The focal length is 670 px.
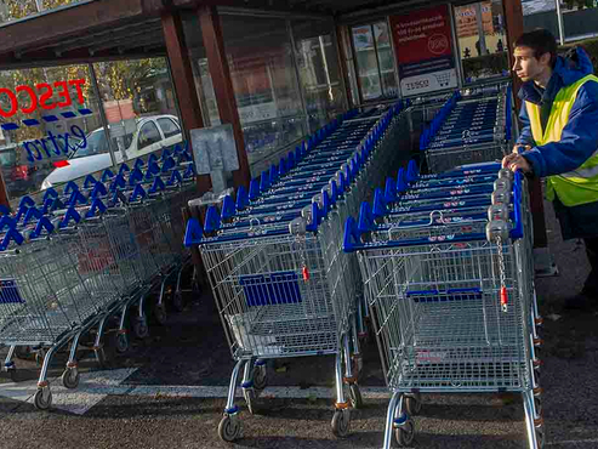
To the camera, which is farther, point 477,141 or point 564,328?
point 477,141

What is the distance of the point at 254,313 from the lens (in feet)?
13.6

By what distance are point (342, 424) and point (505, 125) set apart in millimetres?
3159

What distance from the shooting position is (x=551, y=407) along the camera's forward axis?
3.65m

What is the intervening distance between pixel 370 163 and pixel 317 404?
2334 mm

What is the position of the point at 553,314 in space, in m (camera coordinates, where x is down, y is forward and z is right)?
(0.64, 4.77, 1.79)

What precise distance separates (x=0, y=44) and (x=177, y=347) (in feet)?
10.5

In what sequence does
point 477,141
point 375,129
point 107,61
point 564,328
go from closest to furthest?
point 564,328 < point 477,141 < point 375,129 < point 107,61

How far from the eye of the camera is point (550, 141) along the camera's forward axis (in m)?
4.11

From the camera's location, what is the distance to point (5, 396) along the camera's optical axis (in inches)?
198

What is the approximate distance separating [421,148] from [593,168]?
5.89 ft

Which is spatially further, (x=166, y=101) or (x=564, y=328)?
(x=166, y=101)

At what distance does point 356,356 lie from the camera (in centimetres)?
408

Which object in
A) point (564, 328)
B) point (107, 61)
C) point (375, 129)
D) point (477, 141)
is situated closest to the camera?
point (564, 328)

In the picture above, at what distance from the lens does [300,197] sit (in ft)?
14.9

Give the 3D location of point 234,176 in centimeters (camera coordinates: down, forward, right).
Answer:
(-45, 634, -61)

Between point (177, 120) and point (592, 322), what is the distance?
298 inches

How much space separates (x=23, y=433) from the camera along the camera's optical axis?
436cm

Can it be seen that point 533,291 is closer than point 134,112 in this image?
Yes

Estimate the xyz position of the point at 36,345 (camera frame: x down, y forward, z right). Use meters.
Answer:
(0.88, 4.88, -1.92)

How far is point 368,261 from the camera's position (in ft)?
10.7

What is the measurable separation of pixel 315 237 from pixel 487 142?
85.3 inches

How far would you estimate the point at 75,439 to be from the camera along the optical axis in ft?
13.7
